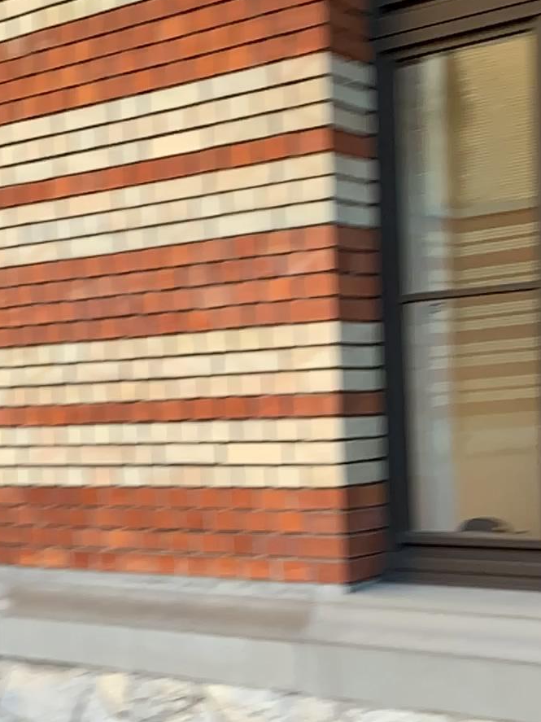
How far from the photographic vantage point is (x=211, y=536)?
4066 millimetres

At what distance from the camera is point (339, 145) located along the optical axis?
3.81 metres

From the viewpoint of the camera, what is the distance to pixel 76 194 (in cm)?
440

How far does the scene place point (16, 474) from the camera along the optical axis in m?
4.62

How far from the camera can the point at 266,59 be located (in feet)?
12.8

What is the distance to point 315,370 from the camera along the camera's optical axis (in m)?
3.83

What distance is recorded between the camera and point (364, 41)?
3910 mm

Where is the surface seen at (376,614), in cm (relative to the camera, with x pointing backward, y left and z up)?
(-361, -30, -72)

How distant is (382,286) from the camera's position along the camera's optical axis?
3.92 meters

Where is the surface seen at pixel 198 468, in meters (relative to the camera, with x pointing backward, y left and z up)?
(-4.09, 0.23, -0.34)

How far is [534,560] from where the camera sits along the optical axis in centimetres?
363

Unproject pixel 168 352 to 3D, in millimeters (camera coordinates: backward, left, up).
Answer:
(-4157, 326, 24)
